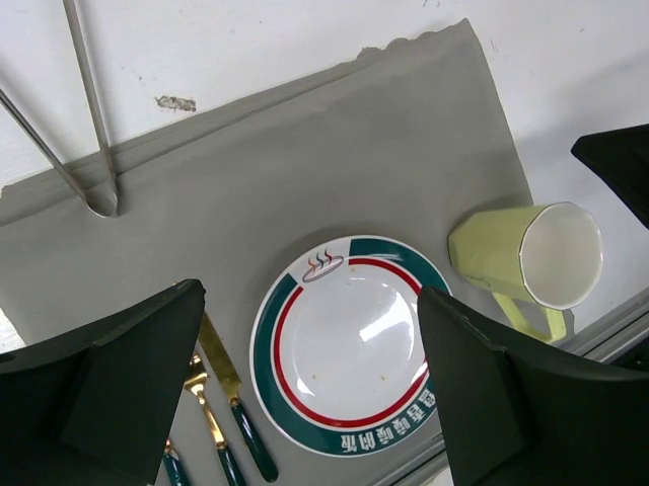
(1) How far from the camera would you say the grey cloth mat at pixel <304, 142> is?
Solution: 14 inches, roughly.
(2) Identify whichever of the surface at <148, 449> and the surface at <519, 254> lies farther from the camera.
Solution: I think the surface at <519, 254>.
(3) If I'm looking through this camera, how far away is the surface at <522, 465>?
Solution: Its depth is about 3 inches.
(4) If you measured from the camera, would the surface at <421, 69> or the surface at <115, 349> be closer?
Solution: The surface at <115, 349> is closest.
